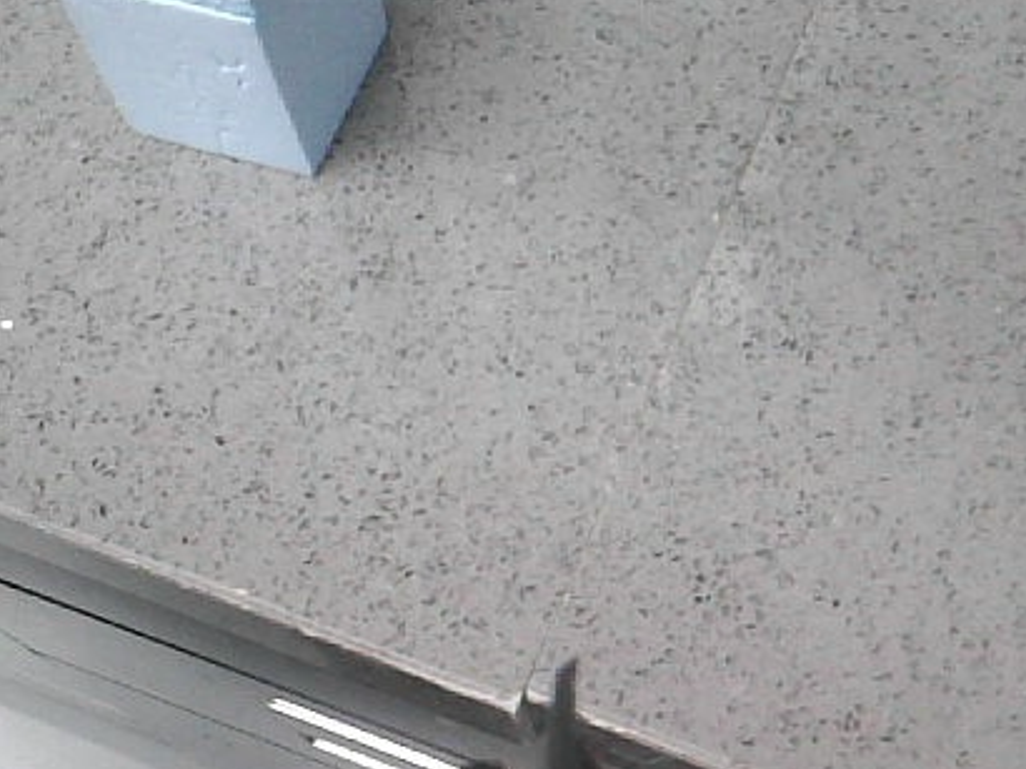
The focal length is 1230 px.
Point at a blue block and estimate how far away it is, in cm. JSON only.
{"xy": [233, 51], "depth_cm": 31.8}
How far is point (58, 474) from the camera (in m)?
0.328
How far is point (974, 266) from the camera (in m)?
0.326
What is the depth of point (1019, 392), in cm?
31.1
